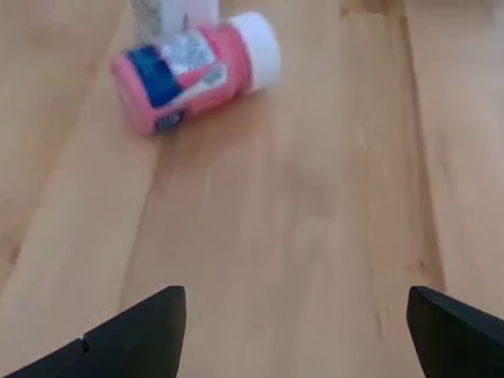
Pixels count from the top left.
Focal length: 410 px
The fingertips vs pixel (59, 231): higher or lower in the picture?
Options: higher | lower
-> lower
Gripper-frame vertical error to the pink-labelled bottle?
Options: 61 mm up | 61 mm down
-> 61 mm up
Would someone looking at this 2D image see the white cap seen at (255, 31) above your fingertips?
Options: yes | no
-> yes
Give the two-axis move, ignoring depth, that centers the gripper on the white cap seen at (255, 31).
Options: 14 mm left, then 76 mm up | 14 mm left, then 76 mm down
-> 14 mm left, then 76 mm up
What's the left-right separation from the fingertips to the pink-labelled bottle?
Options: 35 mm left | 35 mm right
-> 35 mm left
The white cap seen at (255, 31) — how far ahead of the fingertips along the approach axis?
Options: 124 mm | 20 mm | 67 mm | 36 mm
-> 124 mm
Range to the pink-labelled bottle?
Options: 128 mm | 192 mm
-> 192 mm
